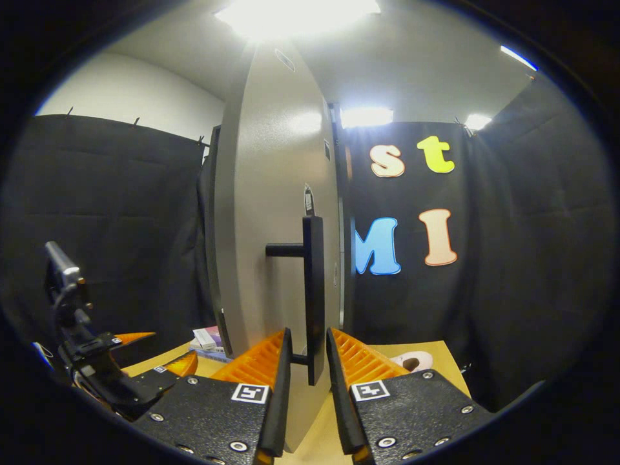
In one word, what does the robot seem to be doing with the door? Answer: Opening
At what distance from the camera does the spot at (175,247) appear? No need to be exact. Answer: Approx. 96 centimetres.
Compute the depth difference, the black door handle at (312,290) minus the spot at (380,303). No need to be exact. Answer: Approx. -68 centimetres.
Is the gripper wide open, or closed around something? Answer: Closed around something
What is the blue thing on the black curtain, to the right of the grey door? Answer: A letter M
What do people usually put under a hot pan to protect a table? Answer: A trivet
